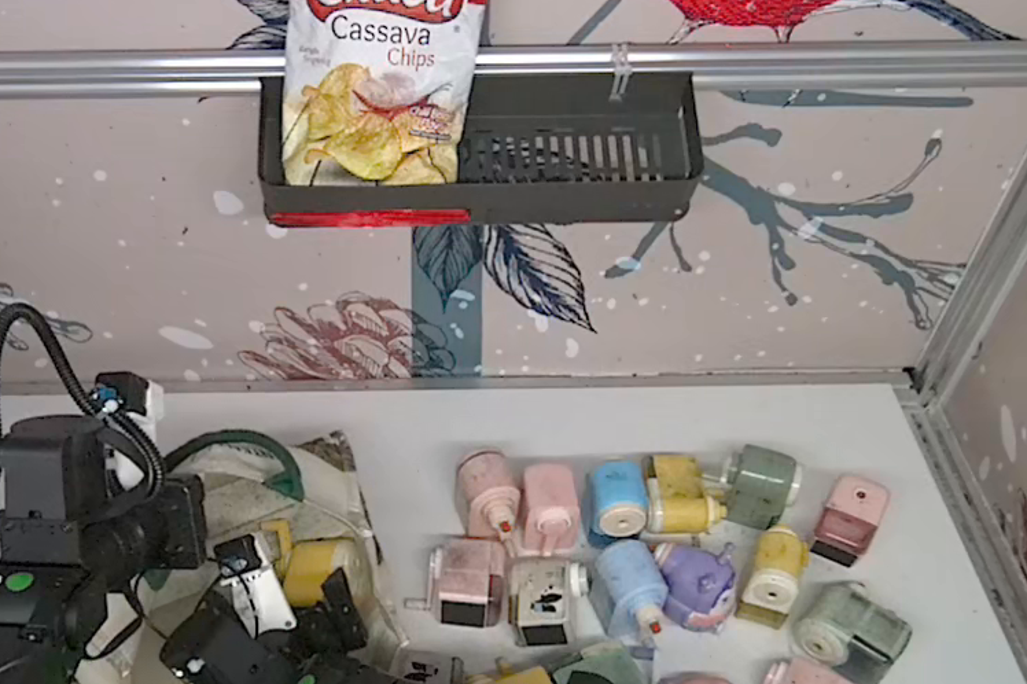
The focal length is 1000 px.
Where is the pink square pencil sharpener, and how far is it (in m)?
(849, 515), 1.034 m
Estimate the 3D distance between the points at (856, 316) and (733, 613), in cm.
45.2
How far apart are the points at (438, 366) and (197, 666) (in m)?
0.615
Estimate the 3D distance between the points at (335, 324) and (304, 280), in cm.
7.4
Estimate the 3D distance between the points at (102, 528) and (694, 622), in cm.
58.7
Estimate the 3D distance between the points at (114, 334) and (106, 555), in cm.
62.2
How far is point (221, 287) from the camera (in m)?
1.179
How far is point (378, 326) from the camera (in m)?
1.226
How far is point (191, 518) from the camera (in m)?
0.725
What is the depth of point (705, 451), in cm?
117.7
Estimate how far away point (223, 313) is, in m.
1.209
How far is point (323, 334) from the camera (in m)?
1.230
